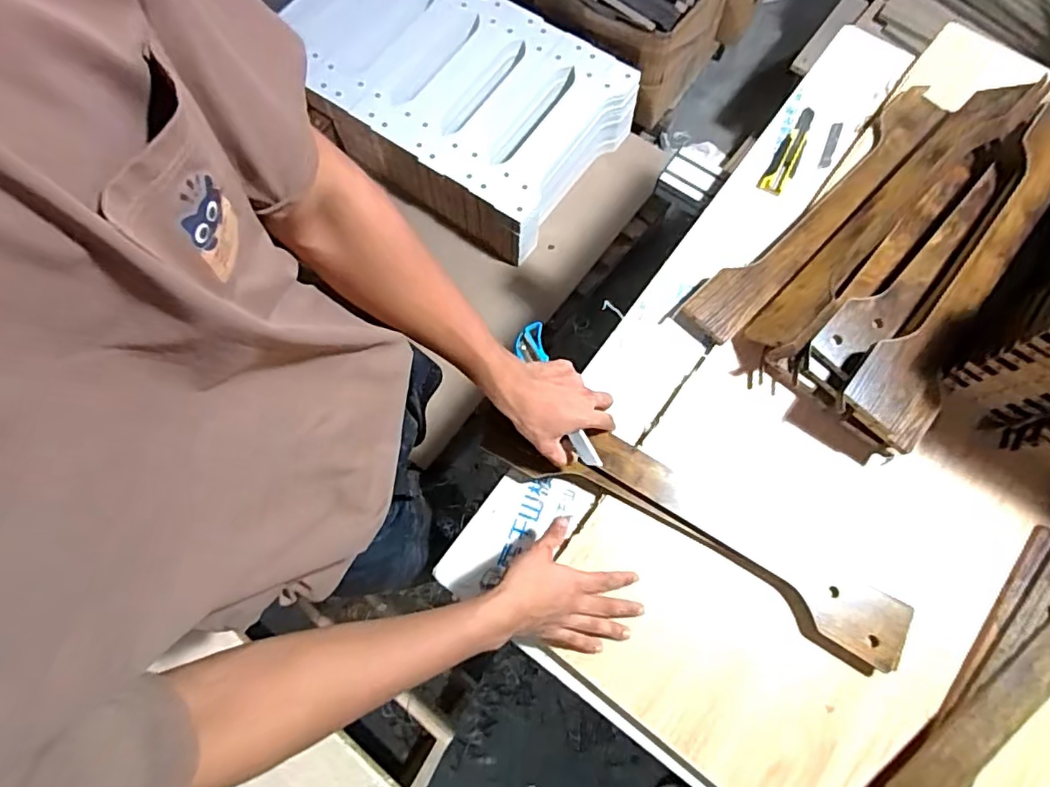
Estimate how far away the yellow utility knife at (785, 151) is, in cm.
90.7
